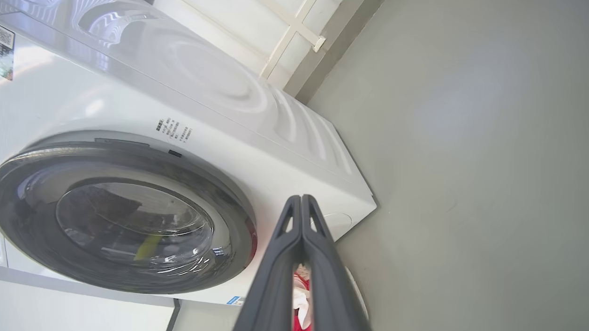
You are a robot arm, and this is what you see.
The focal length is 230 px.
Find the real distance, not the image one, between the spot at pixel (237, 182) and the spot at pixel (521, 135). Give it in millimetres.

481 millimetres

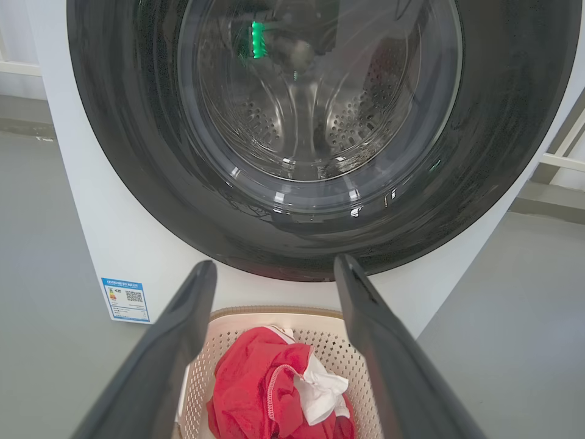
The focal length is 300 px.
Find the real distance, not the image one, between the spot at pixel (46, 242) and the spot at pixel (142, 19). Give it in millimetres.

574 millimetres

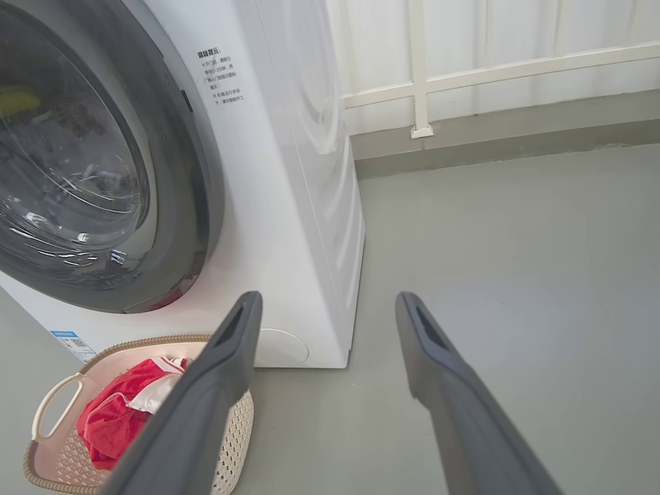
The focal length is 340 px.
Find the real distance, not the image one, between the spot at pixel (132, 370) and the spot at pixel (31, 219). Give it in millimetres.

261 millimetres

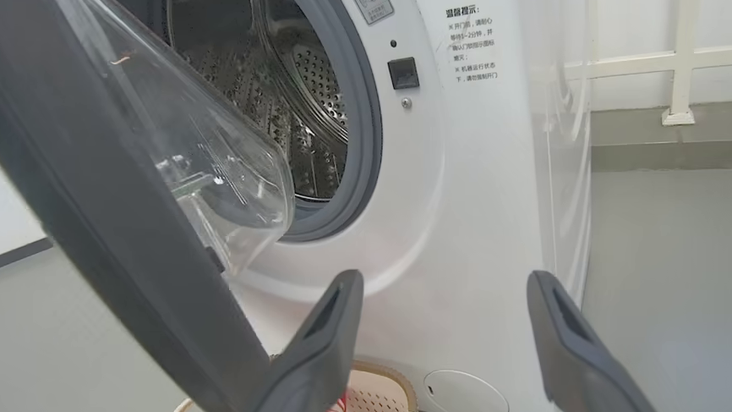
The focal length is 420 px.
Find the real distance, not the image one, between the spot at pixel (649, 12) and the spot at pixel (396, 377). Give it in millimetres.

893 millimetres

